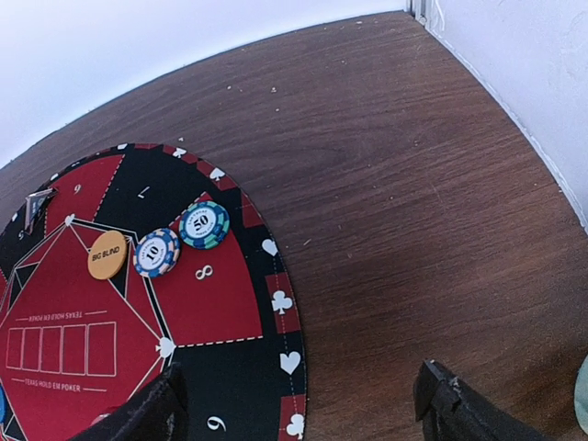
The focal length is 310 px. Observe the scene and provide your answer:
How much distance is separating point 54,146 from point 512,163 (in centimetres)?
59.6

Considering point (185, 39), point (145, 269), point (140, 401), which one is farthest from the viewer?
point (185, 39)

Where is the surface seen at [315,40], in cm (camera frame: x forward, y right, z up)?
(35.8, 2.2, 22.8)

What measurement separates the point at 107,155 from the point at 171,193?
0.137m

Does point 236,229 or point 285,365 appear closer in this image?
point 285,365

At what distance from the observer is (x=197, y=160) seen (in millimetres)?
284

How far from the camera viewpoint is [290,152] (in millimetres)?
269

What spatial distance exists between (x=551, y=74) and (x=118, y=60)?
55.5 cm

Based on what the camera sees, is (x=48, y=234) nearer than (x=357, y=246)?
No

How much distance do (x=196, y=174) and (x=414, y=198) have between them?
0.191 meters

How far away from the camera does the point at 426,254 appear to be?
0.669 feet

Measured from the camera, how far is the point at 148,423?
2.50 inches

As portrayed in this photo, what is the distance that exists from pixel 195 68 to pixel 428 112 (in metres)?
0.308

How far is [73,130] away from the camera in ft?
1.259

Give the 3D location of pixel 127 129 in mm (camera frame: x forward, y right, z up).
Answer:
(345, -218, 113)

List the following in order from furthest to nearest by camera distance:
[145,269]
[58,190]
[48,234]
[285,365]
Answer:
[58,190], [48,234], [145,269], [285,365]

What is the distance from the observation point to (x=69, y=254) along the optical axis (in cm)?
26.3

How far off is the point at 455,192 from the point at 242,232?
169 millimetres

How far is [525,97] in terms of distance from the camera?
277 mm

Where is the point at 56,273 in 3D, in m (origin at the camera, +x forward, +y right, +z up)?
(0.255, -0.253, -0.058)

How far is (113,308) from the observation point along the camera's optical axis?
224 millimetres

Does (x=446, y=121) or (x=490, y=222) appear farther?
(x=446, y=121)

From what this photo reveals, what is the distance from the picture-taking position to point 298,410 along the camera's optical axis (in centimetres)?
16.8
